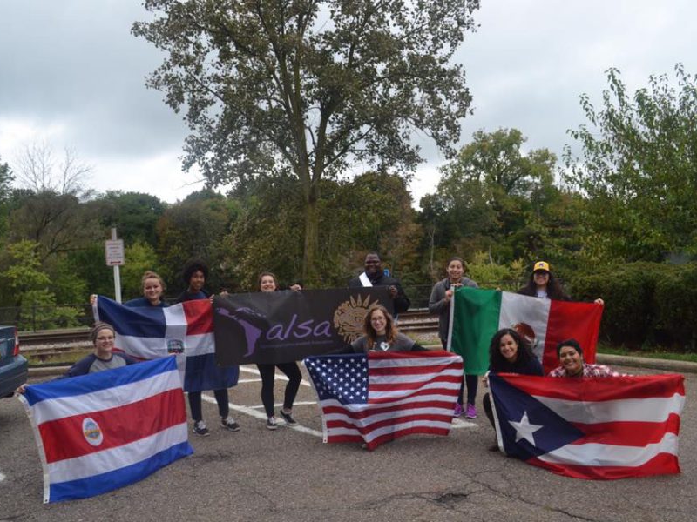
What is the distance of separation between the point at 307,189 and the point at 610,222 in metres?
11.9

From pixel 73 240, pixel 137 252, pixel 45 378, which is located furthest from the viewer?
pixel 137 252

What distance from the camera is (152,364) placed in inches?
246

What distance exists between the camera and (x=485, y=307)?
25.4ft

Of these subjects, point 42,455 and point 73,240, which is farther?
point 73,240

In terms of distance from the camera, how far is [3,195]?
51019mm

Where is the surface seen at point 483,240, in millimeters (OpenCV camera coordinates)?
(12154, -1836, 57700)

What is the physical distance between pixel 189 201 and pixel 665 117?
58.7m

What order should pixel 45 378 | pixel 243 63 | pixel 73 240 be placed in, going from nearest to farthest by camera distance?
pixel 45 378
pixel 243 63
pixel 73 240

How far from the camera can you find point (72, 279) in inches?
1862

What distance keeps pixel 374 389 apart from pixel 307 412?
68.3 inches

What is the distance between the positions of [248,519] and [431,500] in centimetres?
139

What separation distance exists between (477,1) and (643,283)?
51.7 feet

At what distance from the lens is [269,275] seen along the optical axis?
7.71 meters

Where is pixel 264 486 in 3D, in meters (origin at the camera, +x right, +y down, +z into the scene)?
(-0.70, 1.90, 5.40)

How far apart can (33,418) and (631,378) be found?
16.7 feet

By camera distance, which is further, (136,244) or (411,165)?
(136,244)

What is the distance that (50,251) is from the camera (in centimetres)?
4189

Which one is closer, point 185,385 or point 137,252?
point 185,385

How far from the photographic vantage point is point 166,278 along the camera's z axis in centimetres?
6104

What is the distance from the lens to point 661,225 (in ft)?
45.1

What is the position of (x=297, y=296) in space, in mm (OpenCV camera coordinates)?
(-607, 421, 7682)

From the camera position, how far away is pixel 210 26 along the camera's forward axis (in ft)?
71.6
